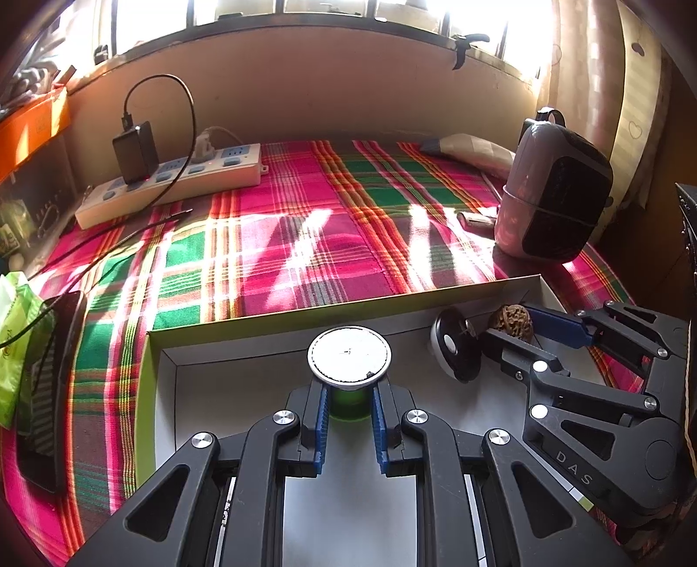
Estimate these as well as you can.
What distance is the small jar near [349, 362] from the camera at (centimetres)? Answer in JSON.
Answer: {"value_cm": 10.4}
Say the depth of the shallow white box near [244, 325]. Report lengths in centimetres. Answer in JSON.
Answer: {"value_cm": 11.5}
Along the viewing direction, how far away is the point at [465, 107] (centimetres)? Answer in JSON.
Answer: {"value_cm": 38.0}
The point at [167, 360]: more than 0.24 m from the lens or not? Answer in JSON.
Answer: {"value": false}
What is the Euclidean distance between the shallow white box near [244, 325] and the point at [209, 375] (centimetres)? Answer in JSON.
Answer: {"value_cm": 4.1}
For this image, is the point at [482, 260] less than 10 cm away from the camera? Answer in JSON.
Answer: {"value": false}
